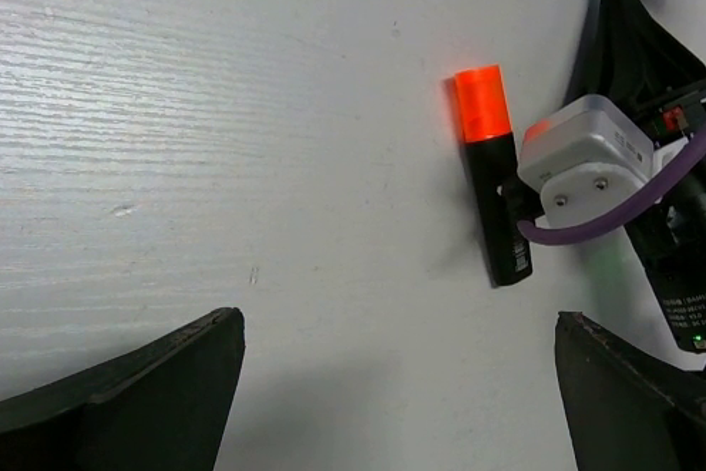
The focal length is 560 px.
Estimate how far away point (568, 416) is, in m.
0.137
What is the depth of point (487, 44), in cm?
27.8
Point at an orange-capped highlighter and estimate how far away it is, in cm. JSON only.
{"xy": [491, 161], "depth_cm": 26.4}
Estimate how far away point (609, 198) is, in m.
0.222
